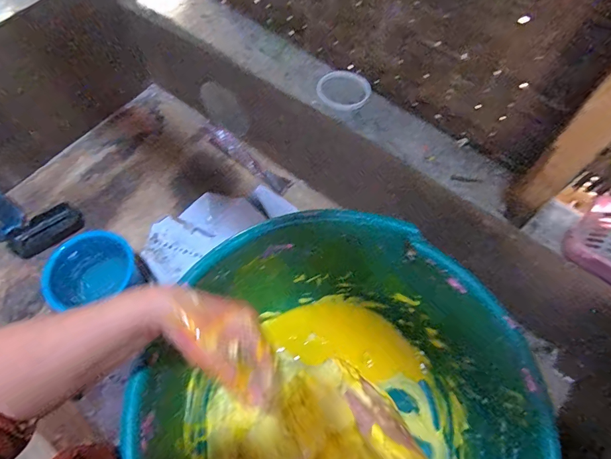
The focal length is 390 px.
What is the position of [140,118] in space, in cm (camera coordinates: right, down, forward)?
(-33.7, -22.6, 79.1)

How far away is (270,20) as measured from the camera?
74.8 cm

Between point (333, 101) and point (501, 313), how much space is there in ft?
1.42

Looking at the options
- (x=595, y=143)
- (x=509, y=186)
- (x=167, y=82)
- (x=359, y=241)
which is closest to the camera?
(x=595, y=143)

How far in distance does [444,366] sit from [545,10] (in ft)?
1.49

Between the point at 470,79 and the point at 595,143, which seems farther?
the point at 470,79

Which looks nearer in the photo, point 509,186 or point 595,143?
point 595,143

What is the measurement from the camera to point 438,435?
52.7 cm

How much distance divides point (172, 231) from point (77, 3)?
1.303 feet

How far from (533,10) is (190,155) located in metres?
0.58

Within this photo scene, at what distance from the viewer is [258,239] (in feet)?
1.60

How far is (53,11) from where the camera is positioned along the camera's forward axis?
608 millimetres

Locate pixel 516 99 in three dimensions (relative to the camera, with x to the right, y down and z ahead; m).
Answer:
(0.285, -0.175, 0.525)

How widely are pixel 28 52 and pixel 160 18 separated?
0.25 meters

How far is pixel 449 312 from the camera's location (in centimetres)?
52.6

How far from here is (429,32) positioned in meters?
0.54

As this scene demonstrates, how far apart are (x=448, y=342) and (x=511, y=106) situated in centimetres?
33.8

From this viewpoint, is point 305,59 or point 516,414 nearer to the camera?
point 516,414

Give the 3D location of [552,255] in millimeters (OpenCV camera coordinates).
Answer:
(316, 33, 497)

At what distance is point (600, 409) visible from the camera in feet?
1.41

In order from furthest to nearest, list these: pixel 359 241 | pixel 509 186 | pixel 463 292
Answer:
pixel 509 186 > pixel 359 241 > pixel 463 292

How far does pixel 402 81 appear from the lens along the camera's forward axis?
0.64 m

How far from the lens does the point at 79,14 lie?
64.6cm
